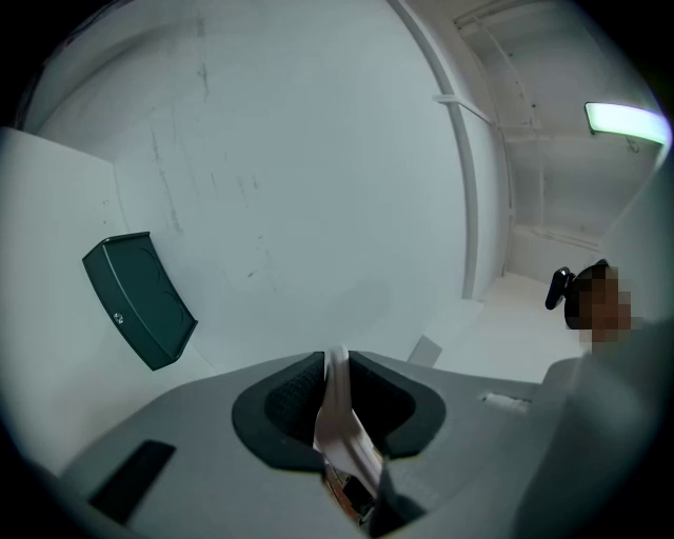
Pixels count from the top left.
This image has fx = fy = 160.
Measured from the camera, point (271, 307) is 0.438 m away.
Of point (438, 181) and point (331, 178), the lower depth value goes to point (331, 178).
Point (331, 199) lies at roughly 0.439 m from the camera.
Measured from the camera, the farther of point (282, 204) and point (299, 262) is point (299, 262).
The estimated depth of point (201, 333) from the camera is 0.359 m.
